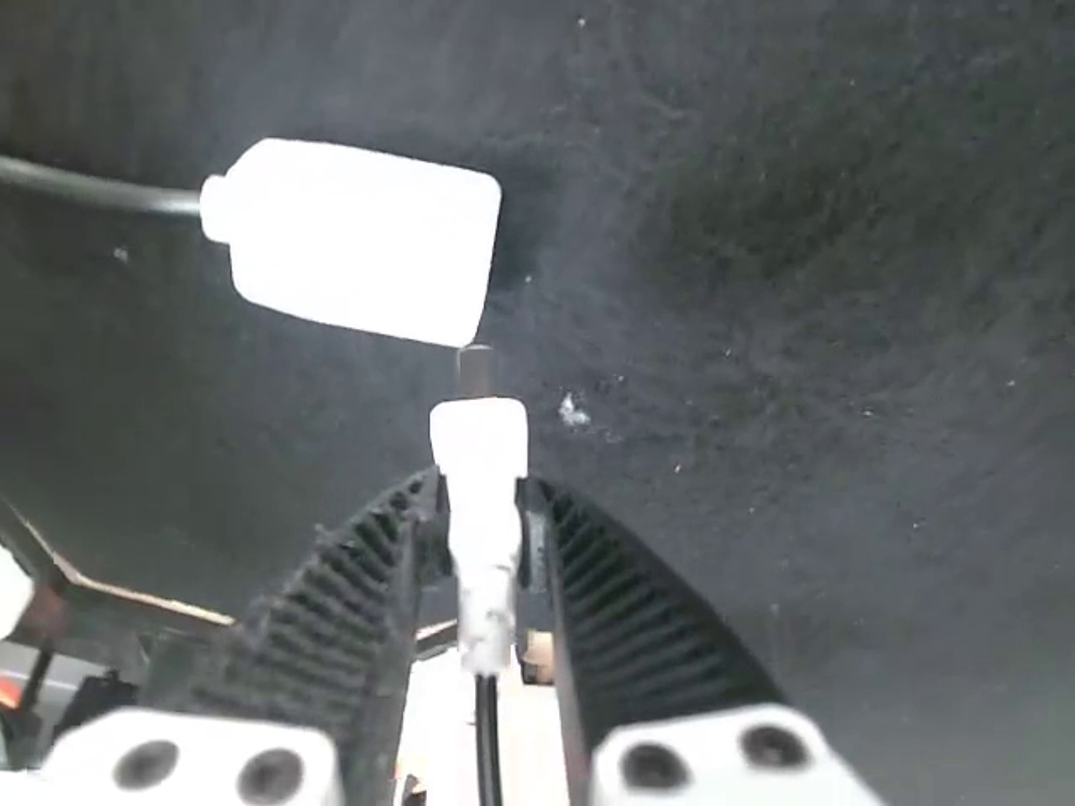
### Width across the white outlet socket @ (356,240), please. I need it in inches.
about 1.3 in

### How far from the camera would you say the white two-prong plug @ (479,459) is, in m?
about 0.129 m

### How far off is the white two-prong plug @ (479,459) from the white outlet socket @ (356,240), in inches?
about 1.8 in

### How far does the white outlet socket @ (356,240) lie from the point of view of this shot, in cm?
about 13.9 cm

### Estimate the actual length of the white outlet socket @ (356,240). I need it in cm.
about 5.6 cm

